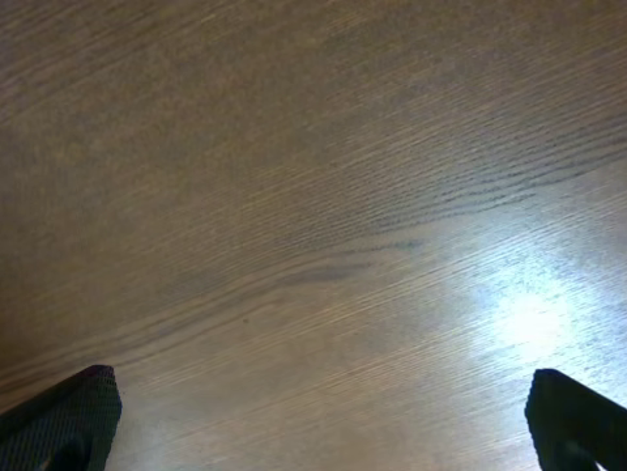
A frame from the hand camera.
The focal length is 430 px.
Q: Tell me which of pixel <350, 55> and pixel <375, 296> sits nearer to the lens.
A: Pixel <350, 55>, it seems.
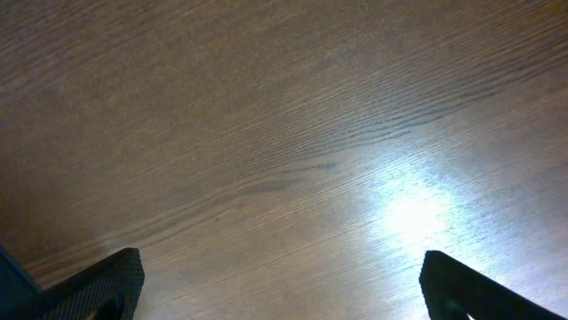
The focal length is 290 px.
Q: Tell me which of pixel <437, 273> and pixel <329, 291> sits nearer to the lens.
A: Pixel <437, 273>, it seems.
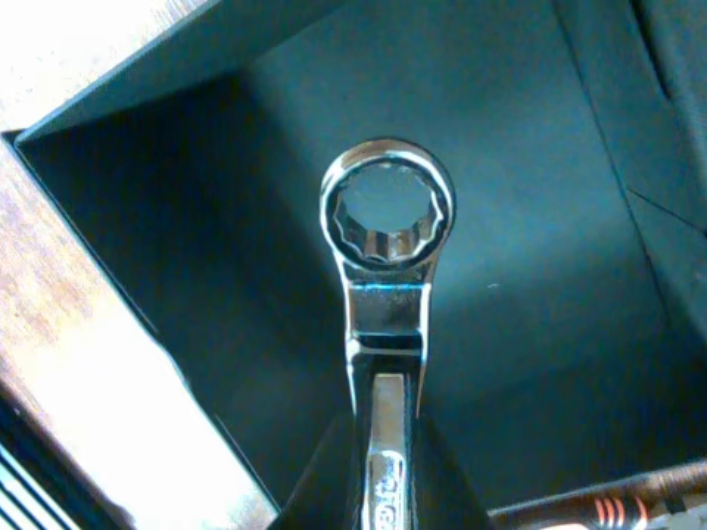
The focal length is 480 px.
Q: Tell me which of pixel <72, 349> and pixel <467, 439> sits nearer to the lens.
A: Pixel <467, 439>, it seems.
